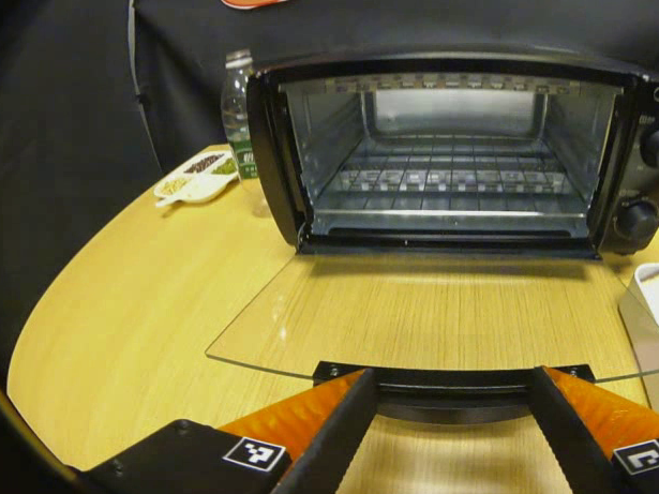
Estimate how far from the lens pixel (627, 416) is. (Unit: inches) approximately 2.7 in
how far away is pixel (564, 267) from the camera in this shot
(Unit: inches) approximately 9.6 in
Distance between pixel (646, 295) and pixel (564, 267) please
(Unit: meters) approximately 0.097 m
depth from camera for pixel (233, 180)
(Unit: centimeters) approximately 52.1 cm
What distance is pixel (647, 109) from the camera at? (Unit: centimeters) approximately 12.9 cm
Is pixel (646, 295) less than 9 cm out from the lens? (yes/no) no
